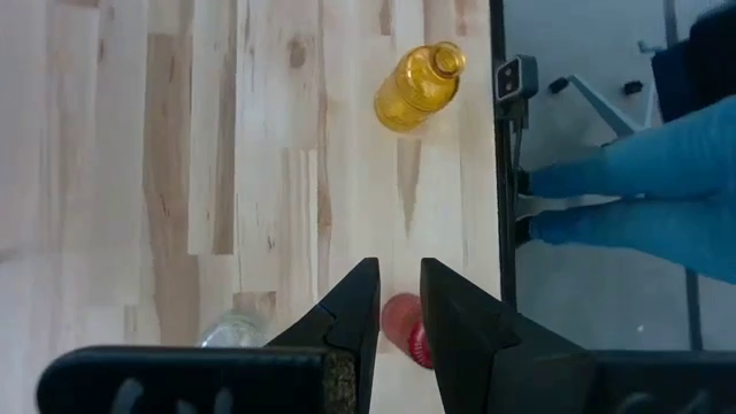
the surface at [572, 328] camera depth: 146 cm
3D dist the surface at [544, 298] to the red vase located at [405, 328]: 128 cm
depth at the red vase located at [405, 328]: 36 cm
